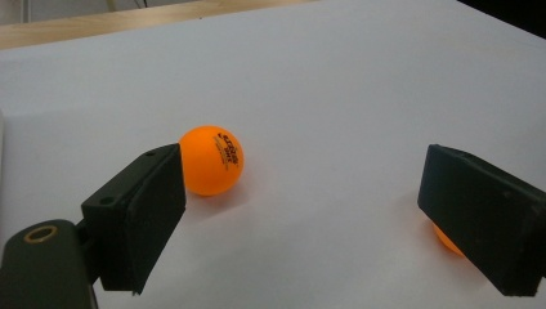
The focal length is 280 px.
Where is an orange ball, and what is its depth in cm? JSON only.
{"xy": [210, 159], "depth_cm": 14.6}
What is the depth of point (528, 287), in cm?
6.7
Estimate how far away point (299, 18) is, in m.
0.35
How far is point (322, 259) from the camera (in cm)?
15.1
